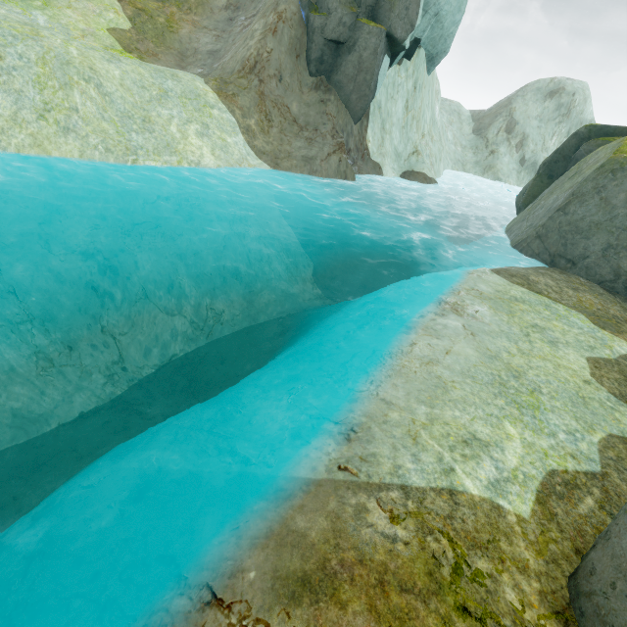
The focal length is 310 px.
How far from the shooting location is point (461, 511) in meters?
4.07

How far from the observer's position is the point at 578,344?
29.5 ft

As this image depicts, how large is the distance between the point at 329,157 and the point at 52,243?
1544cm

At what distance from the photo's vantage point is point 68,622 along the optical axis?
3443 millimetres

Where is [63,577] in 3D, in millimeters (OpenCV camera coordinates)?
(-3166, 3339, 3965)

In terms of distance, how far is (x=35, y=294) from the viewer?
10273 millimetres

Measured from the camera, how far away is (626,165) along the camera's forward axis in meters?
12.9

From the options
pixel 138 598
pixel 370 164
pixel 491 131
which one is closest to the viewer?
pixel 138 598

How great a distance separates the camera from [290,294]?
16.3m

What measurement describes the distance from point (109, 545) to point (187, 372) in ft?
32.2

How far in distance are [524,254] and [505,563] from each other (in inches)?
641

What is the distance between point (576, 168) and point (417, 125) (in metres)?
14.9

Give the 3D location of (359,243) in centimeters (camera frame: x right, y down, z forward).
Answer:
(321, -493, 2208)

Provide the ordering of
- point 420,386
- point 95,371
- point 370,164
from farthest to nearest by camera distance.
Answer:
point 370,164 > point 95,371 > point 420,386

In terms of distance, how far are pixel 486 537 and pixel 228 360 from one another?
11.6 m

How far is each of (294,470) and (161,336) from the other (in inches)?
421

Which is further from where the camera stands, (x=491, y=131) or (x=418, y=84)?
(x=491, y=131)

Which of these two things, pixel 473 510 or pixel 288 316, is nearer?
pixel 473 510

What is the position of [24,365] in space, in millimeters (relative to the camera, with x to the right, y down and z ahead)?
(-8944, 1625, 9719)

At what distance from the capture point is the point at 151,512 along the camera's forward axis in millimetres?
4523

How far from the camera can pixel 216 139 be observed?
16.8 metres

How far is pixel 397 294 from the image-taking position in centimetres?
1057

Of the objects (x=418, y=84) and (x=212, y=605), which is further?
(x=418, y=84)
